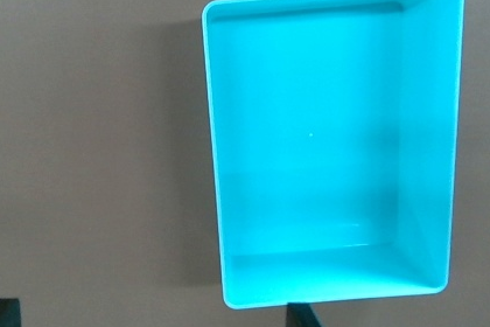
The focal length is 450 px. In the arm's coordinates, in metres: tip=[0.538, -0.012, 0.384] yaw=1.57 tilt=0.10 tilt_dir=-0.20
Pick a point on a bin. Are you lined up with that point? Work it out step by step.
Bin: pixel (314, 133)
Going straight down, the gripper lands at: (181, 125)
Gap right in the picture ≈ 0.161 m
Gap up in the picture ≈ -0.012 m
Picture right, in the arm's axes = (cos(yaw), sin(yaw)) = (cos(1.57), sin(1.57)) = (0.001, 1.000)
Picture up, in the arm's axes = (-sin(yaw), cos(yaw)) = (-1.000, 0.001)
Move = gap right * picture right + gap up * picture up = 0.161 * (0.001, 1.000) + (-0.012) * (-1.000, 0.001) = (0.012, 0.161) m
Goal = tip + move = (0.538, -0.012) + (0.012, 0.161) = (0.550, 0.149) m
Distance to move = sqrt(0.012^2 + 0.161^2) = 0.161 m
Lined up (within 0.02 m)? 0.161 >= 0.02, so no
